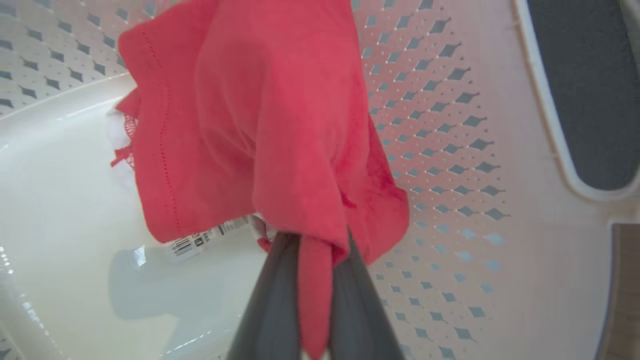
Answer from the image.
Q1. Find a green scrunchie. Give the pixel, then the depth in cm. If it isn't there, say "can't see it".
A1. can't see it

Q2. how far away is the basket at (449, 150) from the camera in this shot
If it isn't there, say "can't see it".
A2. 13.1 centimeters.

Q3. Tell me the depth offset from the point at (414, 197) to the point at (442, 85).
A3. -4.0 centimeters.

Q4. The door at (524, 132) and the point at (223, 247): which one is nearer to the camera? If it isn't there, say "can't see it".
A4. can't see it

